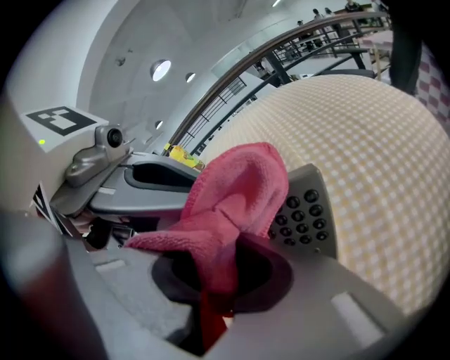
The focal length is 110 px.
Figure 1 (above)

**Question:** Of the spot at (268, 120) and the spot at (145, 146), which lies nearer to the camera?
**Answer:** the spot at (268, 120)

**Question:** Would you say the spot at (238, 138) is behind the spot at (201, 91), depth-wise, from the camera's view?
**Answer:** no

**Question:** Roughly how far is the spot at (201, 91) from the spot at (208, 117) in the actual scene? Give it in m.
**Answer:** 1.74 m

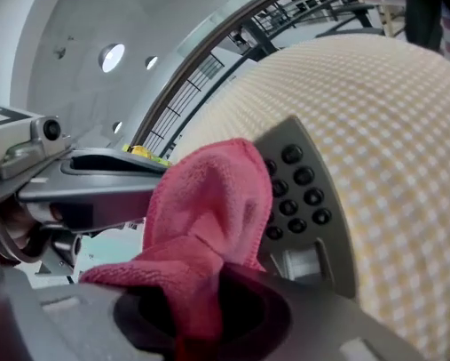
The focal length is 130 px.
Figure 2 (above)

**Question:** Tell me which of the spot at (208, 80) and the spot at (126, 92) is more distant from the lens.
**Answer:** the spot at (208, 80)

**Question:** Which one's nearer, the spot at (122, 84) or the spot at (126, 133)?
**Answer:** the spot at (122, 84)

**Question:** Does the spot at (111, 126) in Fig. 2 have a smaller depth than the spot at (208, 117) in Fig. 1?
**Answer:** yes

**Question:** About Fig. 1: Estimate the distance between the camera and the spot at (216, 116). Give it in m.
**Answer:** 6.50 m

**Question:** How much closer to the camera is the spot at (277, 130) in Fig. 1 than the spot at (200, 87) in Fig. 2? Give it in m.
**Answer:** 5.76 m

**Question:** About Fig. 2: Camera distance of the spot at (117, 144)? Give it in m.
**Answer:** 5.69 m

